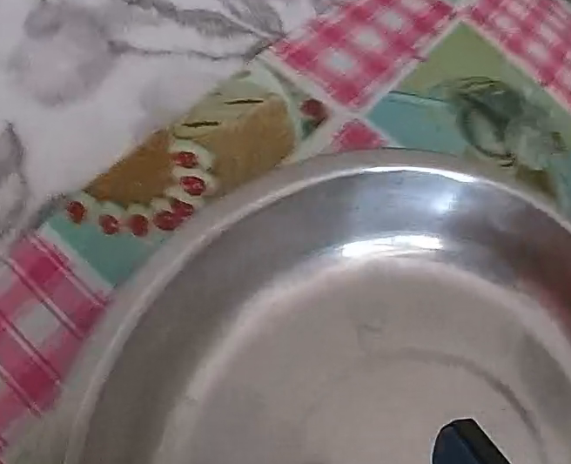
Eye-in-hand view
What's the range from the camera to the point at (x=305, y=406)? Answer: 162 mm
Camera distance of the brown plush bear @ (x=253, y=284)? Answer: no brown plush bear visible
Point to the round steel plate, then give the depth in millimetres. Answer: (x=364, y=413), 165 mm
